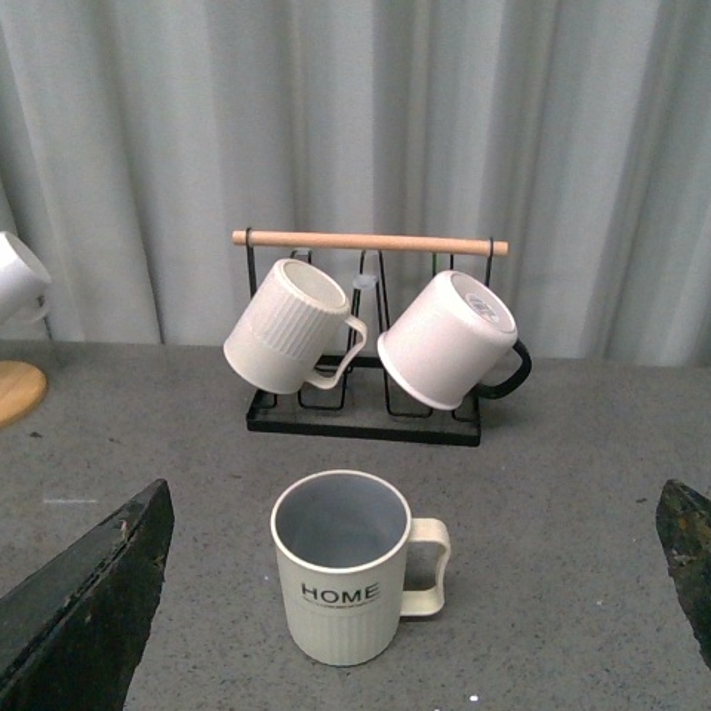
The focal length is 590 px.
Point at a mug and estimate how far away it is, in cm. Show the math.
Position in the image: (458, 329)
Opposite edges: (412, 395), (505, 303)
Size in the image = √((505 − 412)² + (395 − 303)²) = 131 px
Real size ≈ 11.2 cm
Distance from the camera = focal length × real size ÷ size in the image = 590 × 11.2 ÷ 131 = 50.4 cm
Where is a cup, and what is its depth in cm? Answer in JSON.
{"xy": [345, 526], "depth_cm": 40.8}
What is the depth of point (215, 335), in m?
0.716
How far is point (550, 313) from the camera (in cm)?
69.7
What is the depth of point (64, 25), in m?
0.531
